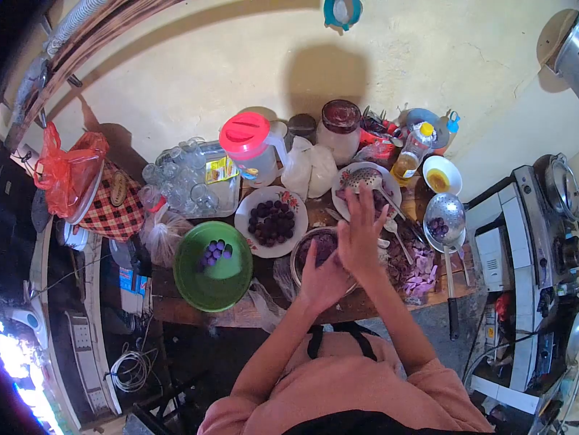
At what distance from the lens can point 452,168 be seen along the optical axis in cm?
60.1

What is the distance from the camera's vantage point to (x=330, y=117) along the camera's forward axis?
0.53 m

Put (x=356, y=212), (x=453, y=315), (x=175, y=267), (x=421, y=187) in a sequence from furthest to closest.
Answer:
(x=421, y=187) → (x=175, y=267) → (x=453, y=315) → (x=356, y=212)

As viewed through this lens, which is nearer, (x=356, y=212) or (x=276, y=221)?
(x=356, y=212)

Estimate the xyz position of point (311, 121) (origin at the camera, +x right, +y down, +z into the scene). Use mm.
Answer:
(60, -286, 622)

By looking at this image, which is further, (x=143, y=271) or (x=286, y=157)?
(x=143, y=271)

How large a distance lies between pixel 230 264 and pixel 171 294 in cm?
23.9

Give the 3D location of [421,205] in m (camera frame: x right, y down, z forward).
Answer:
(0.425, -0.040, 0.631)

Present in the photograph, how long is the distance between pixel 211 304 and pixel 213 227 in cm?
22.4

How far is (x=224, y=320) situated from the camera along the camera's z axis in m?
0.57

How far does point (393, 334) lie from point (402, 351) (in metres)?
0.04

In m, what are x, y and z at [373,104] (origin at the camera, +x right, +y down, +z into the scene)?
(0.244, -0.343, 0.577)

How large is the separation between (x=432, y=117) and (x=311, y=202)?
0.49 meters

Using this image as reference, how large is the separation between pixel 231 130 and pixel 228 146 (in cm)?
4.0

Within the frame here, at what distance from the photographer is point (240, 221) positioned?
647 millimetres

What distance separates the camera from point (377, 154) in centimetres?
65.4

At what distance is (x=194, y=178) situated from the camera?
28.80 inches

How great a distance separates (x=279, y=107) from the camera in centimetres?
60.6

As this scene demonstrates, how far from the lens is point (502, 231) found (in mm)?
948

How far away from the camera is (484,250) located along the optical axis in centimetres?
116.9

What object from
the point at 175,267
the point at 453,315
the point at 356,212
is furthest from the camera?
the point at 175,267

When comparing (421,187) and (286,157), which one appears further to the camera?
(421,187)

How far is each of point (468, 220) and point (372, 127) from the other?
1.33 m
